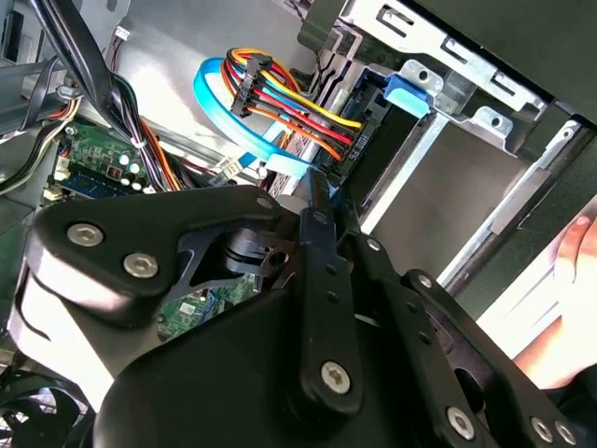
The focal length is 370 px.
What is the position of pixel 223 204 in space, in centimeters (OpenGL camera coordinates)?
(-2.0, 0.5, -10.0)

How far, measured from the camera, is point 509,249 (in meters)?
0.153

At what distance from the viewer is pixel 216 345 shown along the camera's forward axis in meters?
0.069

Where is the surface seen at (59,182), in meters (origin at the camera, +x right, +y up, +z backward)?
(-0.176, 0.029, -0.270)

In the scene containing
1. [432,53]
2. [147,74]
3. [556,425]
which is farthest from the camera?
[147,74]

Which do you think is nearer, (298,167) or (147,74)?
(298,167)

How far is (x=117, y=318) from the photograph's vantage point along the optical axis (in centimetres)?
6.8

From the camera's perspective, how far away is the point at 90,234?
7.1 centimetres

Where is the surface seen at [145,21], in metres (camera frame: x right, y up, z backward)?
(-0.108, 0.143, -0.260)

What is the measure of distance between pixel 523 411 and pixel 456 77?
11.2 cm

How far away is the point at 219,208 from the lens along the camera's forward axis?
0.323 feet

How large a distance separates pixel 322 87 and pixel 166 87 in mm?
142

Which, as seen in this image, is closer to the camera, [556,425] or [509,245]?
[556,425]

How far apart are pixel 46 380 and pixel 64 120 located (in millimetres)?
225

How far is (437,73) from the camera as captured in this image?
136mm

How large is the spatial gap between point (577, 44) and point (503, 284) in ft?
0.312

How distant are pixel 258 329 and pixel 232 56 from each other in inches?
4.68

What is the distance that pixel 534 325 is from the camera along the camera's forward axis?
1.358ft

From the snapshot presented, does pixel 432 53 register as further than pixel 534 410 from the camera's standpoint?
Yes

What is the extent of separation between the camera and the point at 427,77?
5.31 inches

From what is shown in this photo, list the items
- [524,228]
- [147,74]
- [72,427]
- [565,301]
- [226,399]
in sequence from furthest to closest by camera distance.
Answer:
[565,301] → [72,427] → [147,74] → [524,228] → [226,399]

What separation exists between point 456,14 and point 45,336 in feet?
0.455

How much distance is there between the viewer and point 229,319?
76 millimetres
